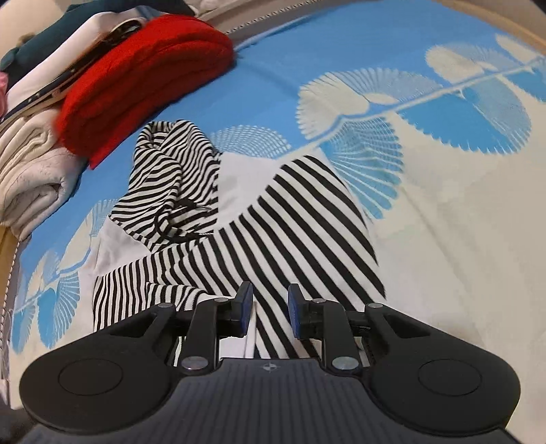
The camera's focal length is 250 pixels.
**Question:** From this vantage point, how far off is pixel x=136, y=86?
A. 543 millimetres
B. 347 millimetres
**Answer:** A

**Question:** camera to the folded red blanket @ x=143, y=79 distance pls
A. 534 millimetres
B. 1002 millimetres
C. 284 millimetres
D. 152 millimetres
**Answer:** A

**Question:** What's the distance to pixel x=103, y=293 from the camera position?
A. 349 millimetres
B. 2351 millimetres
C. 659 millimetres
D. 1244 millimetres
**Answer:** A

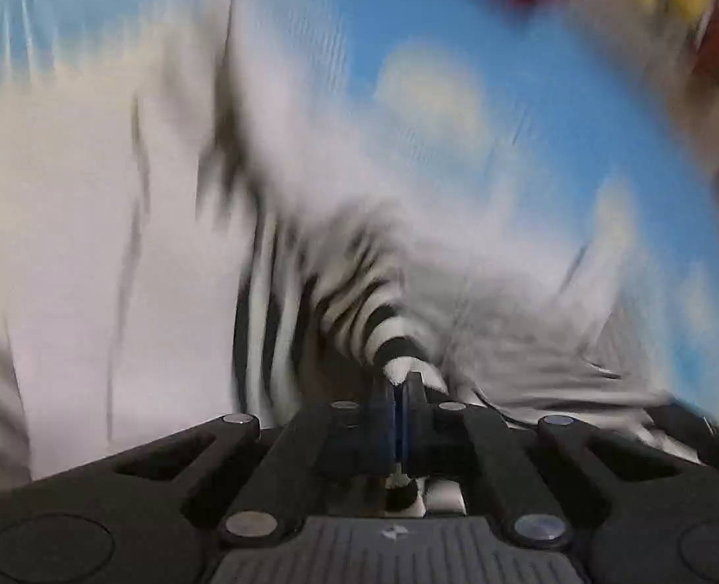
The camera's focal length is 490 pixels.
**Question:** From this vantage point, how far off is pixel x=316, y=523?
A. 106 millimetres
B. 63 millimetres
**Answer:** B

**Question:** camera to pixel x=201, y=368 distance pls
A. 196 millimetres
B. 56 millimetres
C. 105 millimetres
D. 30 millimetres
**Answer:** A

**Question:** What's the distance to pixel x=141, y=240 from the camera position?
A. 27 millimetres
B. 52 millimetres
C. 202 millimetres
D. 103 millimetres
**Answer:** C

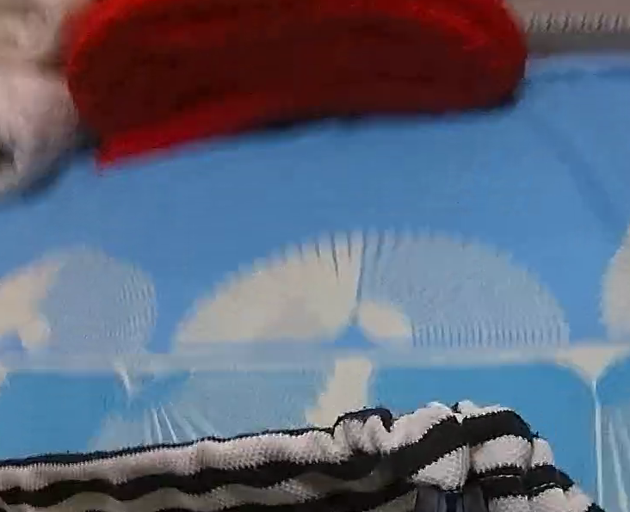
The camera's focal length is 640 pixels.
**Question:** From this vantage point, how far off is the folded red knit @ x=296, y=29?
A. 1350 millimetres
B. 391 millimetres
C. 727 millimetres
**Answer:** C

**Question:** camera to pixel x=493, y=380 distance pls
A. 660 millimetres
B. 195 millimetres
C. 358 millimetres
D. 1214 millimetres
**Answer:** C

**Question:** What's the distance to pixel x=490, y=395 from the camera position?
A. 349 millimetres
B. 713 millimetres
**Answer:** A

